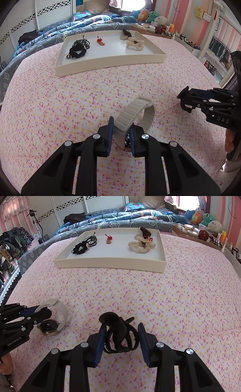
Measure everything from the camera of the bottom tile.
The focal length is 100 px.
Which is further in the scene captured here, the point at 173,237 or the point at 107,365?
the point at 173,237

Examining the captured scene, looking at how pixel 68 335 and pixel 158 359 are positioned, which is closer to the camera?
pixel 158 359

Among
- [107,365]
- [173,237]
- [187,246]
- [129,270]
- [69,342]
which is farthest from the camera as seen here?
[173,237]

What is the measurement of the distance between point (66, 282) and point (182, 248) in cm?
39.4

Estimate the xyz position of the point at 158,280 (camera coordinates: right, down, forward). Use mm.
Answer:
(82, -30, 215)

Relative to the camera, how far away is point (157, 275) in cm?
22.6

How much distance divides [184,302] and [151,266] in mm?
107

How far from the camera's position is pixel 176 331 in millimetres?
145

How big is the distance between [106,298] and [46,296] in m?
0.174

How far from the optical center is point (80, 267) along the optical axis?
27.5 cm

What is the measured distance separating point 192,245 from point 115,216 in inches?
51.89

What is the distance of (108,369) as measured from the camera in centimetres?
12.2

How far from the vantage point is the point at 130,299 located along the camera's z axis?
0.193 metres

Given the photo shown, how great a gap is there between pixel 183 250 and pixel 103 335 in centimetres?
36.5

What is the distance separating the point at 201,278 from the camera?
8.20 inches

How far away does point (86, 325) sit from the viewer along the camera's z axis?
0.558ft

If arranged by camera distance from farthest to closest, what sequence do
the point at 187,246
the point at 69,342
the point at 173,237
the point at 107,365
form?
the point at 173,237 → the point at 187,246 → the point at 69,342 → the point at 107,365

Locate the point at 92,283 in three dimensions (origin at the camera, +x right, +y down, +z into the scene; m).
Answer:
(-0.065, -0.023, 0.228)

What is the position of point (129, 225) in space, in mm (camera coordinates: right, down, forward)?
(67, -500, 629)

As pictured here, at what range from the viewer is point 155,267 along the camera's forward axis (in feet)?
0.716

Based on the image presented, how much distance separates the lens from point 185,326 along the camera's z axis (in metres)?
0.148

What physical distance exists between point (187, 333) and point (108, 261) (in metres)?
0.224

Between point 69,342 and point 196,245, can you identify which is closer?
point 69,342
